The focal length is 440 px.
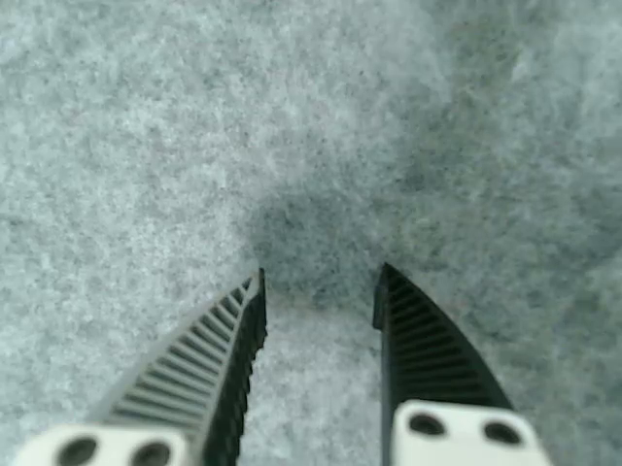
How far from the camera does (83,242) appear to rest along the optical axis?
128mm

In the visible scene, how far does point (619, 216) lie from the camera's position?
0.111 metres

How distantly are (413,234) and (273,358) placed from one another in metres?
0.054

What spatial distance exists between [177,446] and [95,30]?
10.5 cm

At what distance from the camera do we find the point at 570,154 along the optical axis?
110mm

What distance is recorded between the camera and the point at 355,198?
11.7cm

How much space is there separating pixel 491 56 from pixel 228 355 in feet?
0.306

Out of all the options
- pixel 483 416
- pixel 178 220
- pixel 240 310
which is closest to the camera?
pixel 483 416

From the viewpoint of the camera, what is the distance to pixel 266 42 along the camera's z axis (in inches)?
4.39

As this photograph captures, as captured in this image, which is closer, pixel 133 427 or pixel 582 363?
pixel 133 427

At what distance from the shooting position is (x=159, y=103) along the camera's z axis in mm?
117

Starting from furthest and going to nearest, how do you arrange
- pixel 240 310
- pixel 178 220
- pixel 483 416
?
pixel 178 220 → pixel 240 310 → pixel 483 416

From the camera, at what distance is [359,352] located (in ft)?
0.410

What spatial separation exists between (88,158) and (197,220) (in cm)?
3.4

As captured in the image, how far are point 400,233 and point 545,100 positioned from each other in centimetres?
4.8

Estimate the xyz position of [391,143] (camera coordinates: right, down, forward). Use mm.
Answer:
(21, -24, 114)

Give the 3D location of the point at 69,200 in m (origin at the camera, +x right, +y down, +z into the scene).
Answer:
(-0.068, -0.010, 0.126)

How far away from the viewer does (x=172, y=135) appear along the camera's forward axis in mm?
118

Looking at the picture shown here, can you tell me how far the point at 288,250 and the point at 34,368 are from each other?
90mm

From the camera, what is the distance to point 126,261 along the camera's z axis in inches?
5.03

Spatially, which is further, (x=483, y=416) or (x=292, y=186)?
(x=292, y=186)

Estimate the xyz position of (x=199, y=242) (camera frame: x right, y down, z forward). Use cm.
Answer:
(-3.1, 0.2, 12.4)

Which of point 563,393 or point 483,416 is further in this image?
point 563,393
